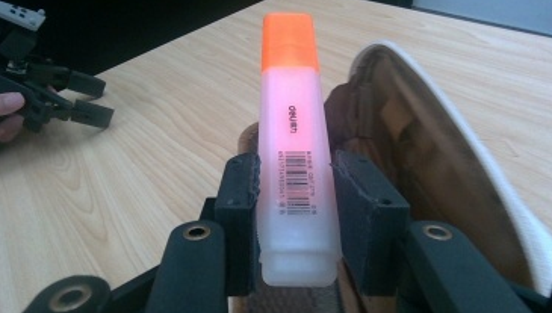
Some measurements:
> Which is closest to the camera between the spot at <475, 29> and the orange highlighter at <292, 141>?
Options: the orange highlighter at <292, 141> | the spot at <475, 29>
the orange highlighter at <292, 141>
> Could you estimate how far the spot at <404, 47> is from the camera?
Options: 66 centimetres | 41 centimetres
41 centimetres
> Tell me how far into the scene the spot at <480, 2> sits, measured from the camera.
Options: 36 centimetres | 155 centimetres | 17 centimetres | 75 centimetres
155 centimetres
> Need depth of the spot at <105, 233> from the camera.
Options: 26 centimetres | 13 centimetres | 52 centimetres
26 centimetres
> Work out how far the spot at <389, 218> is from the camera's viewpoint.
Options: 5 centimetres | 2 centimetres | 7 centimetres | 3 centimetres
7 centimetres
